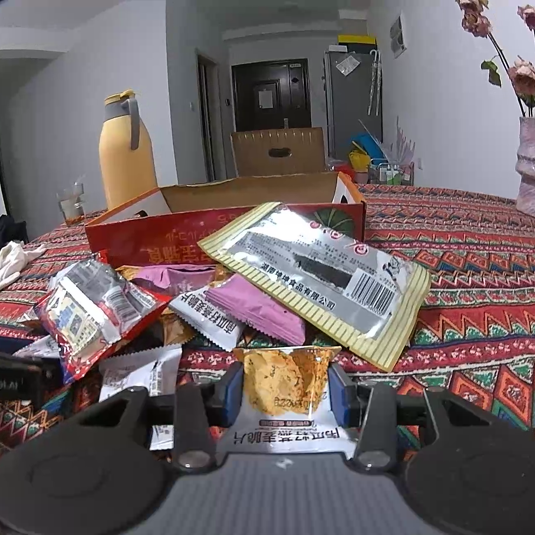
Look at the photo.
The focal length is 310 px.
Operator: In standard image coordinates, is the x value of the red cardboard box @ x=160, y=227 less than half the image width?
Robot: yes
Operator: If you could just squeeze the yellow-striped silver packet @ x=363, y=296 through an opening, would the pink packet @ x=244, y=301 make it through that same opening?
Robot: yes
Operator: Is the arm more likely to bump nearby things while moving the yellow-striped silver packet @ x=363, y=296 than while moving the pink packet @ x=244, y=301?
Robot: yes
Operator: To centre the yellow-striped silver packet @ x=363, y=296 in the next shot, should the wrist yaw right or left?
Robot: right
